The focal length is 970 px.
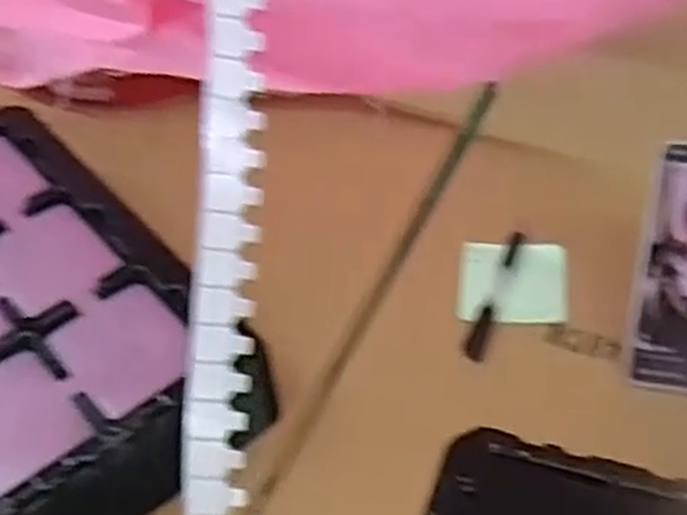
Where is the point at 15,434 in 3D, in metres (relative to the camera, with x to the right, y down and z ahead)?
(-0.193, 0.104, 0.578)

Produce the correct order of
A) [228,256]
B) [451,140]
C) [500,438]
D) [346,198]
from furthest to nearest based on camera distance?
[451,140]
[346,198]
[500,438]
[228,256]

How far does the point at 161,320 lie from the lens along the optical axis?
2.064 ft

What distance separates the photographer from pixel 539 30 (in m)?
0.789

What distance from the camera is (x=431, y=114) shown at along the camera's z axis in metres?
0.850

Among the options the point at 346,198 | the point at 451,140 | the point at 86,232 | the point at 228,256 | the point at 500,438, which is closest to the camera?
the point at 228,256

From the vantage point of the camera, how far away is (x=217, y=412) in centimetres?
51.2

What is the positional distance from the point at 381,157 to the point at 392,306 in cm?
14.8

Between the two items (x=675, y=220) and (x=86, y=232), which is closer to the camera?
(x=675, y=220)

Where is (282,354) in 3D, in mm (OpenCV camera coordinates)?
(-42, 67, 669)

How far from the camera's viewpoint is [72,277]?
0.654 m

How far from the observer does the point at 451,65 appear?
824 millimetres

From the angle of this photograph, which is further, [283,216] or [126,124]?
[126,124]

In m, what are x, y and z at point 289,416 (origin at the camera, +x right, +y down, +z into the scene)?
(-0.036, 0.106, 0.649)

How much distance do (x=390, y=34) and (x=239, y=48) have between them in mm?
355

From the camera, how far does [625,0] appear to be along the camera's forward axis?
2.446ft

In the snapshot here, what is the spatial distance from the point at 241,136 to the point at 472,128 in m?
0.389

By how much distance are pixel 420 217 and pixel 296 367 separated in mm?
180

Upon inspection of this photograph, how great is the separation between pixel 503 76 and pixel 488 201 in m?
0.110

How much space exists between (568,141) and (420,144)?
0.128 metres

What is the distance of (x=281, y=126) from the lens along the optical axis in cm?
81.4

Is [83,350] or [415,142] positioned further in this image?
[415,142]

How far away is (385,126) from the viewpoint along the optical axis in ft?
2.758
